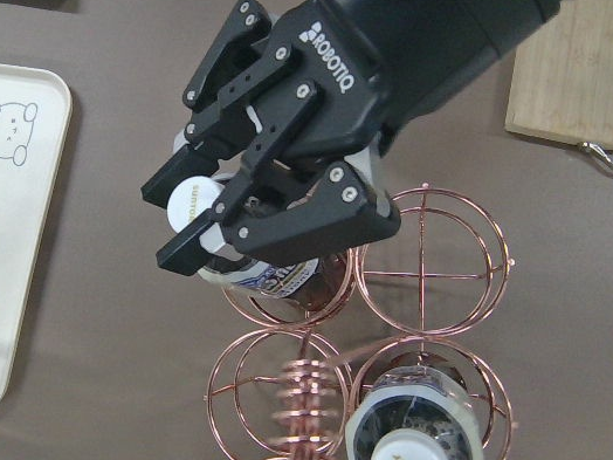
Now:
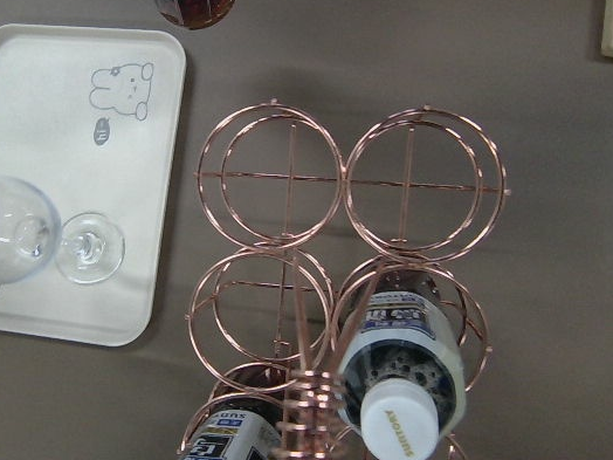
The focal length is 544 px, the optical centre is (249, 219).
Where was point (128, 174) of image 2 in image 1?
out of view
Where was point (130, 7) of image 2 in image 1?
[18, 41]
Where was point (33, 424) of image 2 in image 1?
out of view
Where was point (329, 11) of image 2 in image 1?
hidden
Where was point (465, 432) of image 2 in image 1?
out of view
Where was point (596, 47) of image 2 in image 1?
[500, 121]
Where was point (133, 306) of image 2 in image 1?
out of view
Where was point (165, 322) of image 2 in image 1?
[24, 395]
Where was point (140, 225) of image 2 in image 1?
[6, 282]
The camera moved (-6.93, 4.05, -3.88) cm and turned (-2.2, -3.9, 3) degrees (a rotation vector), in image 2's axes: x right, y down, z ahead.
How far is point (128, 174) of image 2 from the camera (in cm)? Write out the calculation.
Match in image 1: out of view, so can't triangulate
Depth by eye ≈ 53.0 cm
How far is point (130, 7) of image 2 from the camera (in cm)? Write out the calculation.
Match in image 1: (18, 41)
Lens distortion: small
With the camera's turn undone = (18, 41) rotated by (2.2, 3.9, -3) degrees = (49, 34)
Parallax in x = 49 − 130 = -81 px
Pixels from centre = 49 − 249 = -200 px
Depth = (focal length × move right − pixels from centre × move ahead) ÷ parallax = (544 × (-6.93) − (-200) × (-3.88)) ÷ (-81) = (-3769.92 − 776) ÷ (-81) = -4545.92 ÷ (-81) = 56.1 cm
